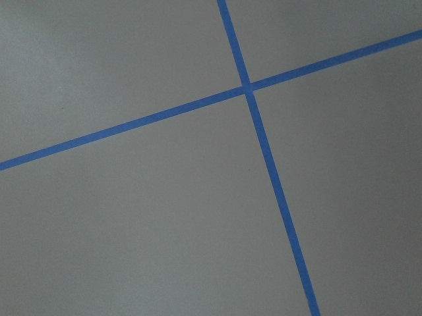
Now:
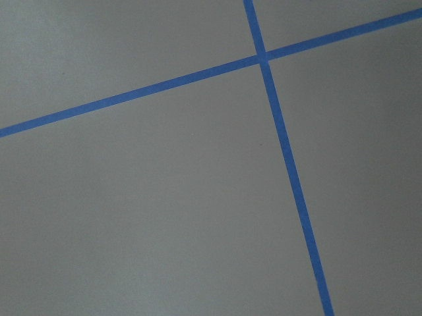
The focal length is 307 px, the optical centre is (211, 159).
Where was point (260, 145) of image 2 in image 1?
[248, 170]
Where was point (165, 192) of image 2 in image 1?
[160, 217]
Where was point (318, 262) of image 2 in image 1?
[308, 280]
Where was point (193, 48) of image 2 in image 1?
[183, 81]
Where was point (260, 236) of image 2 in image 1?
[251, 256]
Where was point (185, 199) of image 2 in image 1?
[179, 223]
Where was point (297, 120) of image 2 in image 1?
[282, 146]
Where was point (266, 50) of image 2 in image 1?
[251, 81]
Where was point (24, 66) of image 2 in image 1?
[25, 102]
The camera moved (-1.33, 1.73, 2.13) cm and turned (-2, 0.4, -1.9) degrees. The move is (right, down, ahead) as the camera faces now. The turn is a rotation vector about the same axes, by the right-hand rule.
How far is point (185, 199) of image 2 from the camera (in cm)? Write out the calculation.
In image 1: (179, 223)
Lens distortion: small
Without the rotation = (179, 223) rotated by (2, -0.4, 1.9) degrees = (175, 211)
Shift in y = 211 - 199 = 12 px
Pixels from centre = 211 - 159 = 52 px
Depth = (focal length · move down - pixels from centre · move ahead) / shift = (307 · 1.73 - 52 · 2.13) / 12 = (531.11 - 110.76) / 12 = 420.35 / 12 = 35.0 cm
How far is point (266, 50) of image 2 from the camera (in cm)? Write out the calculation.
In image 1: (251, 81)
Lens distortion: small
Without the rotation = (251, 81) rotated by (2, -0.4, 1.9) degrees = (252, 71)
Shift in y = 71 - 50 = 21 px
Pixels from centre = 71 - 159 = -88 px
Depth = (focal length · move down - pixels from centre · move ahead) / shift = (307 · 1.73 - (-88) · 2.13) / 21 = (531.11 - (-187.44)) / 21 = 718.55 / 21 = 34.2 cm
